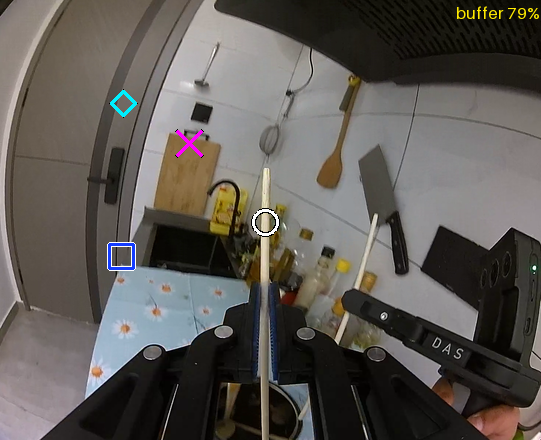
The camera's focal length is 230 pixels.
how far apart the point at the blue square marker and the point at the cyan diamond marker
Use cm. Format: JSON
{"result_cm": 79.3}
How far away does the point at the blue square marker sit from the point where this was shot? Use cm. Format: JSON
{"result_cm": 103.0}
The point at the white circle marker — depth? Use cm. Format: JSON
{"result_cm": 13.4}
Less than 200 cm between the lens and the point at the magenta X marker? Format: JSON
{"result": true}
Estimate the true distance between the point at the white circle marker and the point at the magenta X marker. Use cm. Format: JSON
{"result_cm": 97.9}
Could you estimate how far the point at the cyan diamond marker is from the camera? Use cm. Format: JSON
{"result_cm": 80.6}
